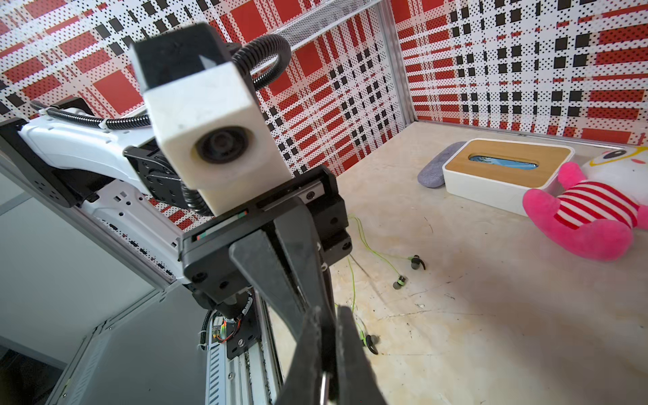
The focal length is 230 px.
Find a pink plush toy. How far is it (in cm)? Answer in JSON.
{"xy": [588, 220], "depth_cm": 29.4}
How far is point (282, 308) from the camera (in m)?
0.108
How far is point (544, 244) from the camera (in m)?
0.354
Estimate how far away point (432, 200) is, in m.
0.523
